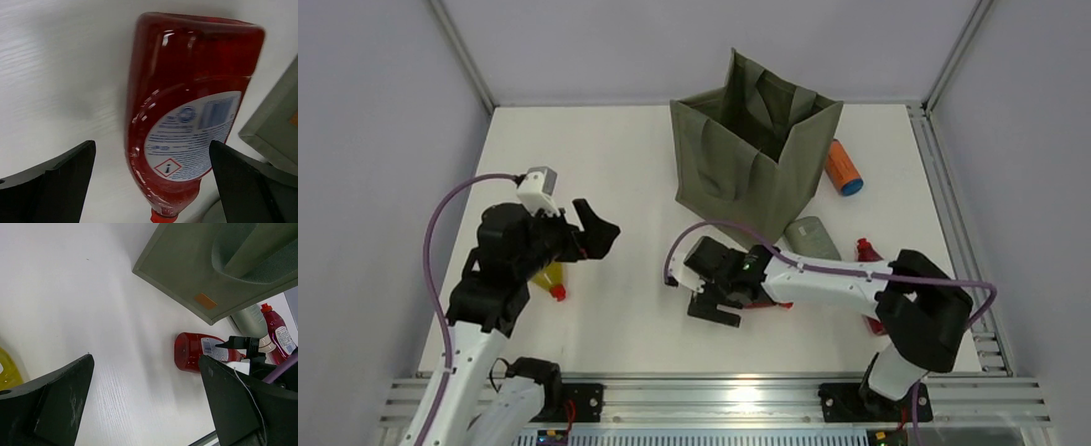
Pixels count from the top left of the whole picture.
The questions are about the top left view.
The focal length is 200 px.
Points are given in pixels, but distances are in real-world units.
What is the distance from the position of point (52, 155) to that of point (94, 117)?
0.167 feet

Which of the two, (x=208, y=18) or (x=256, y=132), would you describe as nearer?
(x=208, y=18)

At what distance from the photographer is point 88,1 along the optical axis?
0.416ft

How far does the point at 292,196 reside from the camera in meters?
0.059

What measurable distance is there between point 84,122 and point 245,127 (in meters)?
0.166

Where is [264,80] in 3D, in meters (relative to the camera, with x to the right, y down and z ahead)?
(0.113, -0.030, 0.195)

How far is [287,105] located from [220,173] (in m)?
0.119

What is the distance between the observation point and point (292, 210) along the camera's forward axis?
0.193 ft

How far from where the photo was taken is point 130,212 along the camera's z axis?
0.780ft

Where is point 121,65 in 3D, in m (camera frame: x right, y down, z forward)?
(-0.020, -0.034, 0.151)

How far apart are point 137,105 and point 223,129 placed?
0.068 meters

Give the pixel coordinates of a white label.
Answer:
(187, 111)

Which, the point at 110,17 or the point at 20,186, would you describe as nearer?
the point at 20,186

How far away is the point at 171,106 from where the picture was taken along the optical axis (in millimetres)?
122

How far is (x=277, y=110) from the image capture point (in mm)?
196

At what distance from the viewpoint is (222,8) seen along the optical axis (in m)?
0.151

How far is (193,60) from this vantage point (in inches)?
4.35

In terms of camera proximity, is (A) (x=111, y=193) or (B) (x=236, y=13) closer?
(B) (x=236, y=13)
